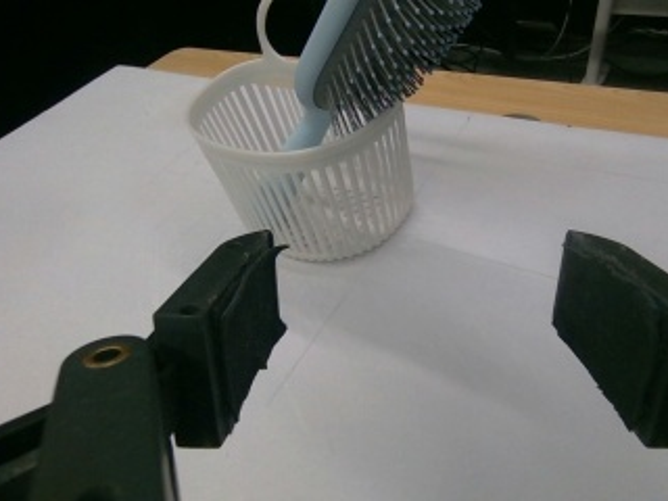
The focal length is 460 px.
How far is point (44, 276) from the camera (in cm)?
34.1
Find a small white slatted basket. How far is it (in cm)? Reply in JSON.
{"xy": [324, 193], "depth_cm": 24.7}
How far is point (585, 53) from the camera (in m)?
1.78
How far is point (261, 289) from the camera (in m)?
0.09
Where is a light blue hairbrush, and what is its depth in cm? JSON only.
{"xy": [380, 40], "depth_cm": 19.4}
